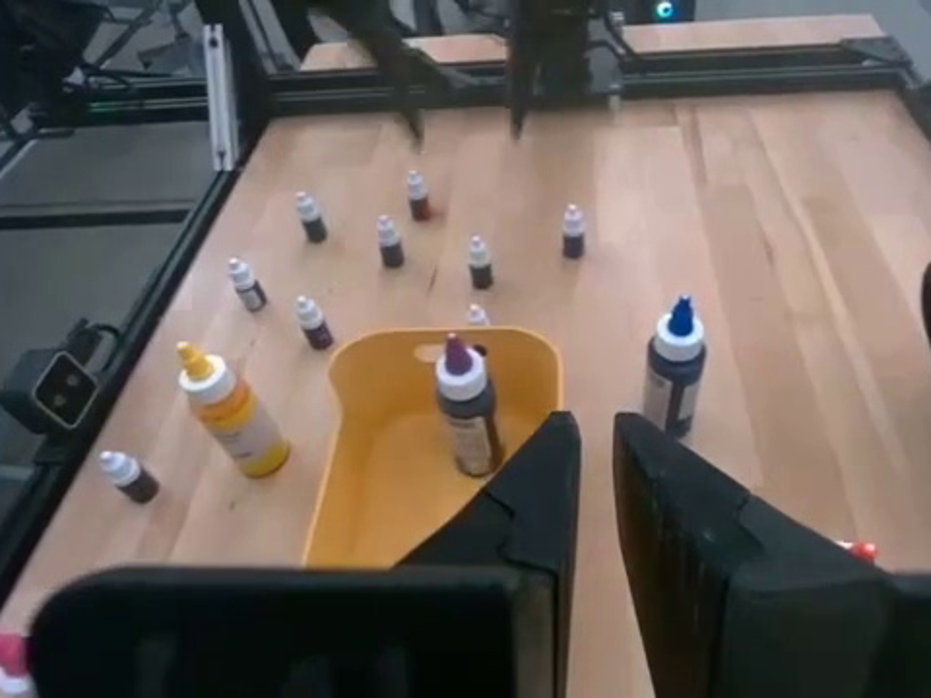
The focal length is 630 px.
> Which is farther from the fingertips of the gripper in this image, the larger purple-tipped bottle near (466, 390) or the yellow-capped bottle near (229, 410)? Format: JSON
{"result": "yellow-capped bottle"}
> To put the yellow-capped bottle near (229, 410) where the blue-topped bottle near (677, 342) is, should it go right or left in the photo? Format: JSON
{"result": "right"}
